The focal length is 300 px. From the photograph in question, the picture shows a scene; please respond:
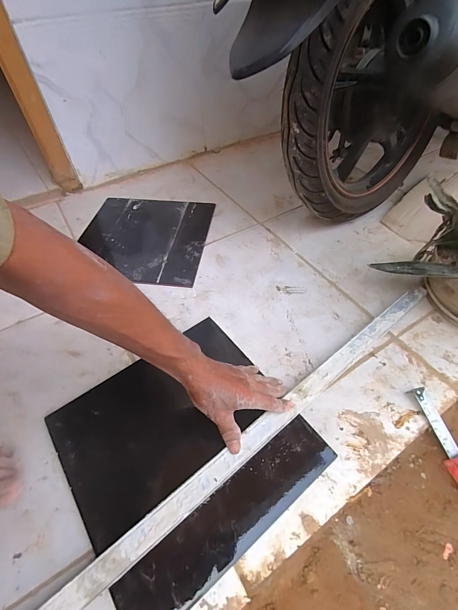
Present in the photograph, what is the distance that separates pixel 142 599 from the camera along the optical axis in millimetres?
318

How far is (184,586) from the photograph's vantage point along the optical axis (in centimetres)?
32.4

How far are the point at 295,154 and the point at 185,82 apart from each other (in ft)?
1.80

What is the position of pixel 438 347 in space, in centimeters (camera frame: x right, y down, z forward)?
(36.0, 7.4, 51.6)

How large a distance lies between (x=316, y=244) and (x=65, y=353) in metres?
0.55

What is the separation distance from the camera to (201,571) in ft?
1.09

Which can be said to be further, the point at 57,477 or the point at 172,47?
the point at 172,47

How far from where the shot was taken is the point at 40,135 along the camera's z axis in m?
0.72

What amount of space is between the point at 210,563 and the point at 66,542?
6.77 inches

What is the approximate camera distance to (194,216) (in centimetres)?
75.1

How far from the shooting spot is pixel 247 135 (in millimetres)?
1037

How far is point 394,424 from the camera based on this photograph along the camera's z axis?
43.7 cm

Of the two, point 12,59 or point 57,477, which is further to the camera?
point 12,59

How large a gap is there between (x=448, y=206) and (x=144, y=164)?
78.6 cm

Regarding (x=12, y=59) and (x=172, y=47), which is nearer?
(x=12, y=59)

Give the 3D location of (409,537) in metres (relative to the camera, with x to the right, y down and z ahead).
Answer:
(0.219, 0.283, 0.365)

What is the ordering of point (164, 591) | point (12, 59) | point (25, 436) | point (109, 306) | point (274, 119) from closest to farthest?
point (109, 306) < point (164, 591) < point (25, 436) < point (12, 59) < point (274, 119)

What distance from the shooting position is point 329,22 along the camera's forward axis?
0.44m

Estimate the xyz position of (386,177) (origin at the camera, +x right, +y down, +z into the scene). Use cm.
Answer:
(38.3, -31.0, 72.9)

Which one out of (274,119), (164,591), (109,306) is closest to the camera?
(109,306)

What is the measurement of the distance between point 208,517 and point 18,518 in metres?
0.23

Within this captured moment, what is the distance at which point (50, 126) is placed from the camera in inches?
27.85

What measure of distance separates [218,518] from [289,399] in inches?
6.80
